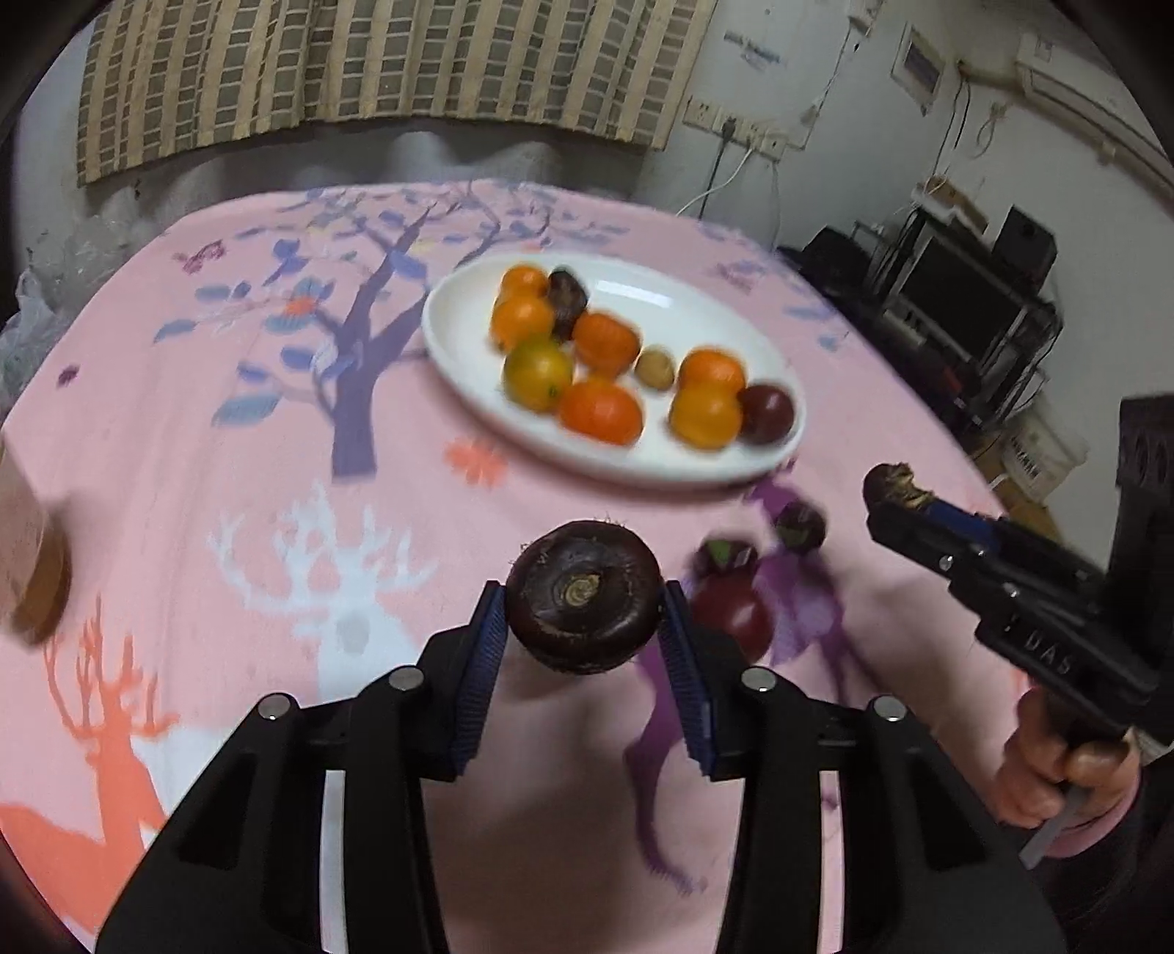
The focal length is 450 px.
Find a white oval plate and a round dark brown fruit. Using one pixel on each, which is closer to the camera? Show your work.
White oval plate: pixel (674, 316), depth ≈ 35.9 cm
Round dark brown fruit: pixel (585, 588), depth ≈ 11.0 cm
Depths: 11.0 < 35.9
Closer: round dark brown fruit
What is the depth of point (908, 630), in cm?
20.8
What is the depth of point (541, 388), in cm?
22.1
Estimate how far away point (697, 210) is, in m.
1.04
